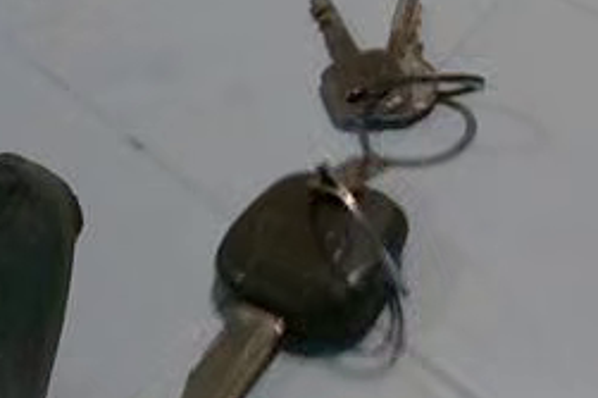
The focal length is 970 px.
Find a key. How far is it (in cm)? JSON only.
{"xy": [358, 94], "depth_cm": 22.9}
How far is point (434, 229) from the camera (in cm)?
20.0
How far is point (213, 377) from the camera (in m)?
0.174
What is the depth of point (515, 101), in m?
0.228
